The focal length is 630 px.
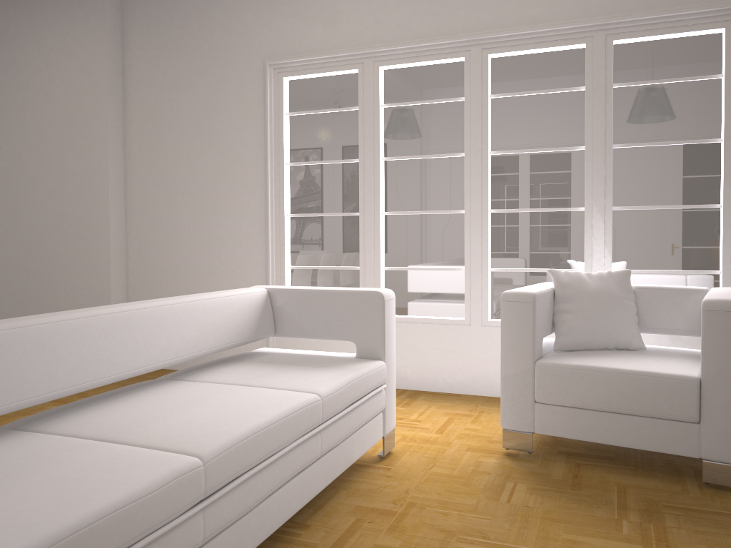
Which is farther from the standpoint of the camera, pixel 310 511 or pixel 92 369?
pixel 310 511

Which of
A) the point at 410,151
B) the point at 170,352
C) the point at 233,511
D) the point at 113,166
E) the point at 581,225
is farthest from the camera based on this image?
the point at 113,166

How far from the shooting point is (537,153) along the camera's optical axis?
4.30 m

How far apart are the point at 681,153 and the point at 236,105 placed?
3.28 meters

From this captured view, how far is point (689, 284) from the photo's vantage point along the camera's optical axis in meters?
3.99

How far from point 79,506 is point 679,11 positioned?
4.13 m

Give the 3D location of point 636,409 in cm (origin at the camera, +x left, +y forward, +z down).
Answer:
(-124, 290, 68)

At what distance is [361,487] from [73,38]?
184 inches

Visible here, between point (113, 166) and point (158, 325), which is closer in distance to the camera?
point (158, 325)

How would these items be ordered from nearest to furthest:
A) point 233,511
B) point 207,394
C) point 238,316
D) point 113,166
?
1. point 233,511
2. point 207,394
3. point 238,316
4. point 113,166

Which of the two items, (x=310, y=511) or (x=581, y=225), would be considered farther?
(x=581, y=225)

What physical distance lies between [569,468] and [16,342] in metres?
2.44

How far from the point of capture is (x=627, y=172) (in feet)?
13.5

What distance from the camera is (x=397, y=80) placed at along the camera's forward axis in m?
4.65

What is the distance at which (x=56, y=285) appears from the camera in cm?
563

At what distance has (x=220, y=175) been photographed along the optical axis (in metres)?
5.18

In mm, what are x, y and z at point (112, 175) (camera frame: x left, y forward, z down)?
(2163, 5410, -726)

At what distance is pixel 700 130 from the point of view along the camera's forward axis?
394 centimetres

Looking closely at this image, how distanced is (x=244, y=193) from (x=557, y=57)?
2555 mm

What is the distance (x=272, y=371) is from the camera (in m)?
2.79

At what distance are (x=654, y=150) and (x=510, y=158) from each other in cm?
90

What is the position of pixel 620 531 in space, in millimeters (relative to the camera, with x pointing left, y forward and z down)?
(-959, 2379, 1020)

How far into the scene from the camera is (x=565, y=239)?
4.26 metres
